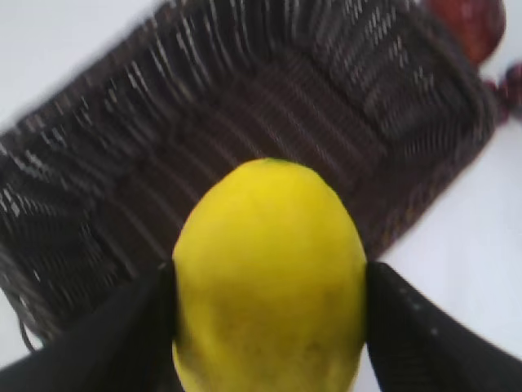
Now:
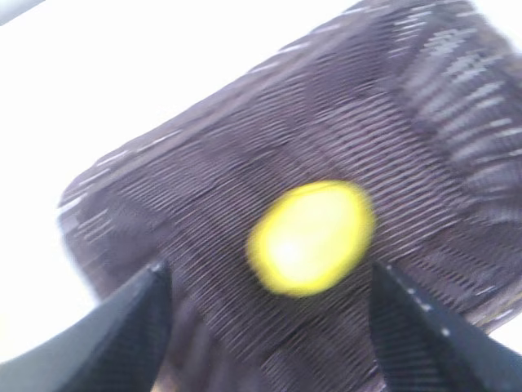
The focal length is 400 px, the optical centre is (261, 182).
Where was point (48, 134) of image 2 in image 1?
out of view
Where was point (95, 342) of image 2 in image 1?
on the gripper
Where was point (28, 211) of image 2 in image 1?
out of view
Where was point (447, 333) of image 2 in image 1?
on the gripper
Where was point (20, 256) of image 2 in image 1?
out of view
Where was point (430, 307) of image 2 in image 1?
on the gripper
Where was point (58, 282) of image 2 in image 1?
out of view
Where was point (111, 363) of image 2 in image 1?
on the gripper
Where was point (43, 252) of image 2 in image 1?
out of view
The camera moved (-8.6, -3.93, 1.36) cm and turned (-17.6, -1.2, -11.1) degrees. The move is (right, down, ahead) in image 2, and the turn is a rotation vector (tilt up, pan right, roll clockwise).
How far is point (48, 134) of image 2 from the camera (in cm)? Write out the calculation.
In image 1: out of view, so can't triangulate
Estimated depth ≈ 32.3 cm
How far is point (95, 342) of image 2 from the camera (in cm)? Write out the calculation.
In image 1: it moves with the camera, so can't triangulate
Estimated depth ≈ 7.7 cm
